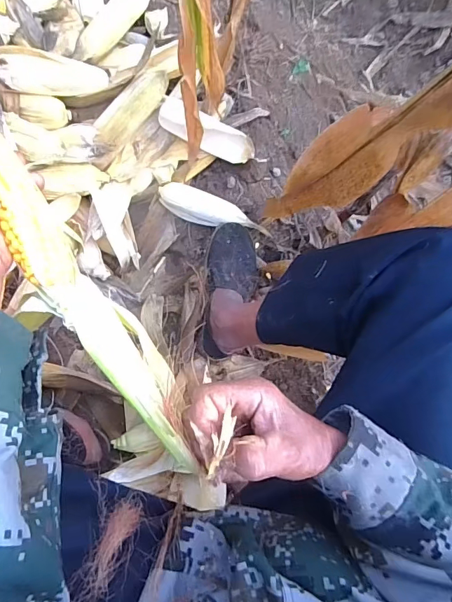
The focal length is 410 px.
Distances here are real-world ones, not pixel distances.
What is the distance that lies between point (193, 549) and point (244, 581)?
7.3 centimetres

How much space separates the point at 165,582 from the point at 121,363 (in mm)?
220

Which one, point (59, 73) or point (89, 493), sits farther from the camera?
point (59, 73)

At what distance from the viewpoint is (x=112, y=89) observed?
82.3 centimetres

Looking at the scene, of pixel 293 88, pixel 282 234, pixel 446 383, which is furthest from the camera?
pixel 293 88

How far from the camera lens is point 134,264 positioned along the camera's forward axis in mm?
859

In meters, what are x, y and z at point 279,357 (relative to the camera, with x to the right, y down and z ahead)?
(0.102, 0.117, 0.857)

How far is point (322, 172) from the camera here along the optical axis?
0.600 m

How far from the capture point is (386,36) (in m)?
1.175

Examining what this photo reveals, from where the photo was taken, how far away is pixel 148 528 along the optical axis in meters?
0.402

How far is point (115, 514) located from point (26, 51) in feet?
2.575

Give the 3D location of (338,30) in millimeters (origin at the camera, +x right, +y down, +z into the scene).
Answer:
(283, -710, 1162)

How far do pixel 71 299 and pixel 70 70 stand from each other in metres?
0.647

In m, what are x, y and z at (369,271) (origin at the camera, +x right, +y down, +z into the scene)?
(0.151, -0.030, 0.473)

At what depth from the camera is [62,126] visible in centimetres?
78.4

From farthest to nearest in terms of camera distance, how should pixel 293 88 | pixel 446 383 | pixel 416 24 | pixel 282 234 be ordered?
pixel 416 24 > pixel 293 88 > pixel 282 234 > pixel 446 383

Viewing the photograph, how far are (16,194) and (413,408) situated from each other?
419 millimetres

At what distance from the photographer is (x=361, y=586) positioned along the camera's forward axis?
0.357 m

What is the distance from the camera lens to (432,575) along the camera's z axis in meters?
0.337

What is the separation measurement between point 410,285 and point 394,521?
0.221 metres

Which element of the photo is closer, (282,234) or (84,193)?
(84,193)

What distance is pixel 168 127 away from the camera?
2.817 ft

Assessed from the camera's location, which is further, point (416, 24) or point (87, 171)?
point (416, 24)
